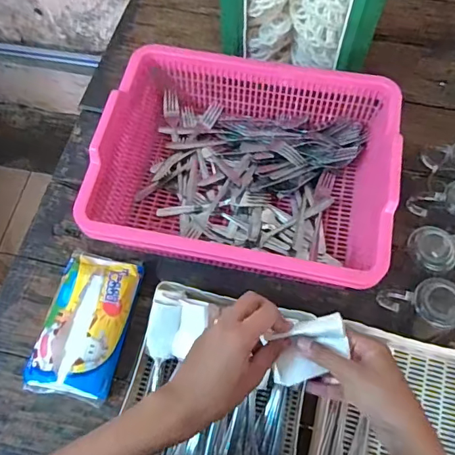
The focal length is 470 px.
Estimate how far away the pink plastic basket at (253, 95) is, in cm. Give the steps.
Opposite edges: (89, 144), (399, 190)
Actual size ≈ 45.1 cm
Size in the image = sqrt((399 - 89)^2 + (190 - 144)^2) = 313 px
Distance = focal length * actual size / size in the image = 470 * 45.1 / 313 = 67.7 cm
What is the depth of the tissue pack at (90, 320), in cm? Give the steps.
Opposite edges: (104, 257), (63, 394)
Actual size ≈ 18.8 cm
Size in the image = sqrt((104 - 63)^2 + (394 - 257)^2) = 143 px
Distance = focal length * actual size / size in the image = 470 * 18.8 / 143 = 61.8 cm
